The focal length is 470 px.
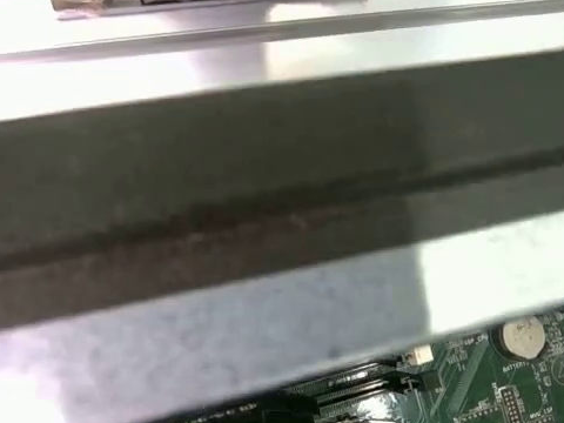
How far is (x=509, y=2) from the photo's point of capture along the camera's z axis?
0.273 m

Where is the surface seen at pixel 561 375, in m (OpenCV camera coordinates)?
(0.121, 0.071, 0.202)

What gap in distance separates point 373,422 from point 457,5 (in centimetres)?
22.1

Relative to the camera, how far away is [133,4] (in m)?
0.220

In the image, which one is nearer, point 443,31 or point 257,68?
point 257,68

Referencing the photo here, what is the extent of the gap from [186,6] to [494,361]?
0.214 m

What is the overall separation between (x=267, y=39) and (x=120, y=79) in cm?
7.4

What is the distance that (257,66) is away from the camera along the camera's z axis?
0.741 feet

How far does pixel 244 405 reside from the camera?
166mm

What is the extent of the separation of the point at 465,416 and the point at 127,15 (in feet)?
0.760

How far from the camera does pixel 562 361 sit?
203mm

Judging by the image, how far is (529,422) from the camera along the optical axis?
19.3cm

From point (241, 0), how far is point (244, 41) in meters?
0.022

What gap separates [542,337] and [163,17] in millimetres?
222

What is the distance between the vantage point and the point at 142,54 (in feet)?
0.713

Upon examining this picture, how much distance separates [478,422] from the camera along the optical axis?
188 millimetres

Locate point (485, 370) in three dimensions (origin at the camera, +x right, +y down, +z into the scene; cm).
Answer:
(8.5, 6.7, 19.4)

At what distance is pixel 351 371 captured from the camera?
17.7cm

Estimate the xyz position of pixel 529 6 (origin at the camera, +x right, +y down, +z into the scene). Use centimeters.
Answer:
(14.0, -11.6, 27.5)
